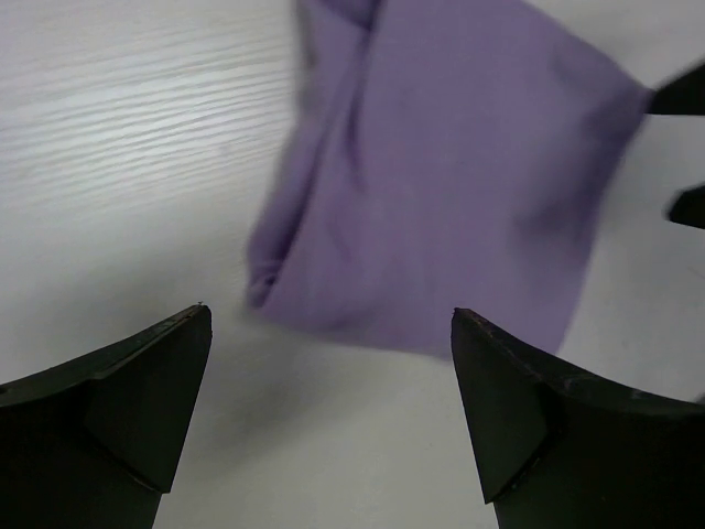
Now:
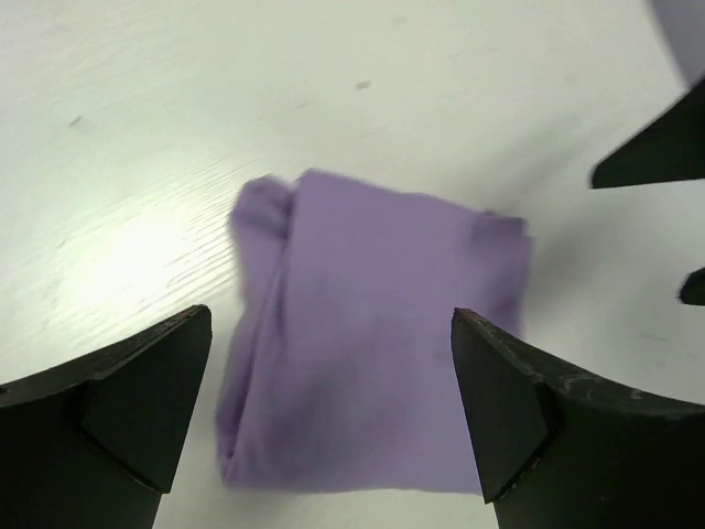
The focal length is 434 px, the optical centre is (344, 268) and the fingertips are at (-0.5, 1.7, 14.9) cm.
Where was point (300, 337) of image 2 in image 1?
[369, 156]
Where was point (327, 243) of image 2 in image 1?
[416, 50]
